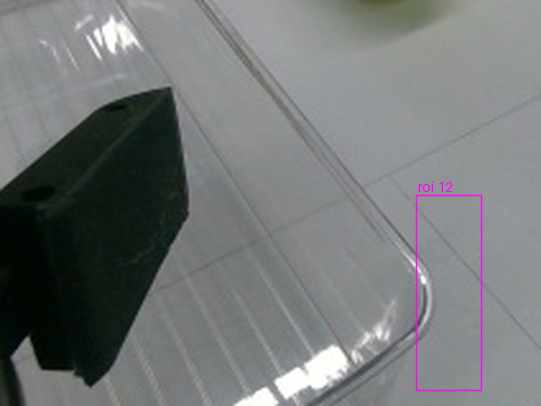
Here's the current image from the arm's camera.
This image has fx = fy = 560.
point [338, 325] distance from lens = 172 mm
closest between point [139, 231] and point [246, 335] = point [139, 231]
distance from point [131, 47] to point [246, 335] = 145 mm
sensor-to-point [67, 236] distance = 73 mm
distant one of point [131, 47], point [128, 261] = point [131, 47]
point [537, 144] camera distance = 208 mm
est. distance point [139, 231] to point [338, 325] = 97 mm
